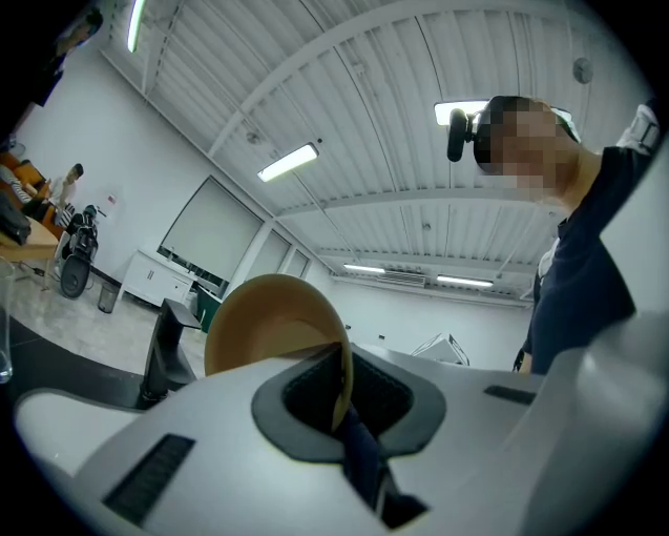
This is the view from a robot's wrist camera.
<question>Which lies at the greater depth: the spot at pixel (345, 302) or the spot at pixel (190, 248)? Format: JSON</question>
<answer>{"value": "spot at pixel (345, 302)"}</answer>
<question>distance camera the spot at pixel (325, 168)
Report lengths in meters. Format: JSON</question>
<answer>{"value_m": 2.07}</answer>
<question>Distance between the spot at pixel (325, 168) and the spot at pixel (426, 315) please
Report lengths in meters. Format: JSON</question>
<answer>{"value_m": 4.21}</answer>
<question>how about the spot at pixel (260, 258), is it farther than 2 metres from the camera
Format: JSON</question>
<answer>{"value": true}</answer>
